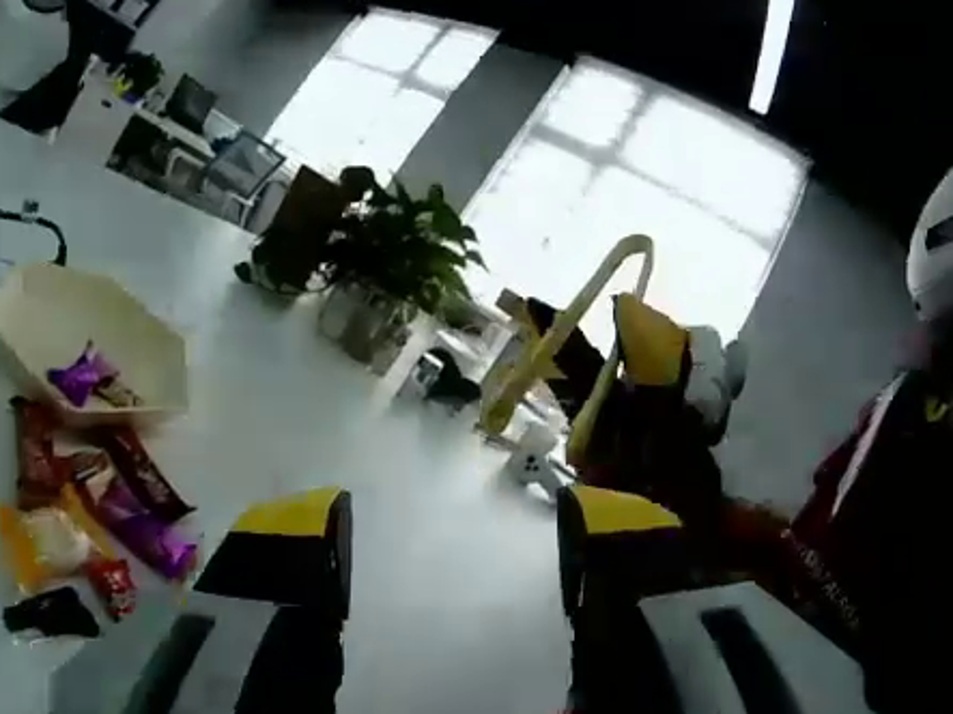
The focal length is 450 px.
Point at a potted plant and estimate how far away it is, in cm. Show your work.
Pixel: (399, 248)
Endpoints: (324, 257), (464, 291)
Size in pixels = sqrt((464 - 324)^2 + (291 - 257)^2) = 144 px
Physical size: about 31.1 cm
Depth = focal length * physical size / size in pixels = 450 * 31.1 / 144 = 97.2 cm
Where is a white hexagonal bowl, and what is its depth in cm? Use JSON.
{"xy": [117, 323], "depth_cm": 35.5}
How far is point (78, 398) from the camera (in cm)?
23.5
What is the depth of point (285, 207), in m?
1.034
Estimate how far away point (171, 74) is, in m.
3.604
